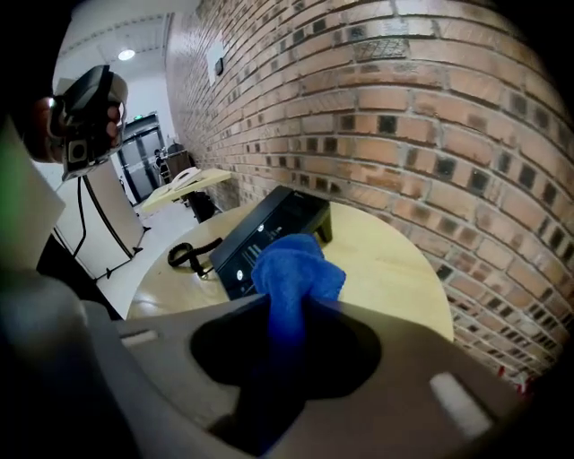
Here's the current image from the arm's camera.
Operator: Based on this photo, what's the distance between the surface at x=164, y=241 and the bunched blue cloth seen at x=296, y=270? Answer in cm. Answer in JSON.
Robot: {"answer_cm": 231.3}
Operator: What distance is the bunched blue cloth seen at x=296, y=270 from the camera at? Answer in cm. Answer in JSON.
Robot: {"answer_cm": 10.6}
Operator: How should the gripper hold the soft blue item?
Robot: Pinch it firmly enough that the fabric doesn't slip, and lift it clear before moving sideways.
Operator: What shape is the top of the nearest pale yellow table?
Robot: It has a rounded, roughly circular top.
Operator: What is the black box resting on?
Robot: It is resting on the pale yellow table beside the brick wall.
Operator: Depth of the surface at x=390, y=279 from the viewer? Answer in cm. Answer in JSON.
Robot: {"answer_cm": 18.5}
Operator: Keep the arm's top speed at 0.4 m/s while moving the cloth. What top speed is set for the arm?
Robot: 0.4 m/s
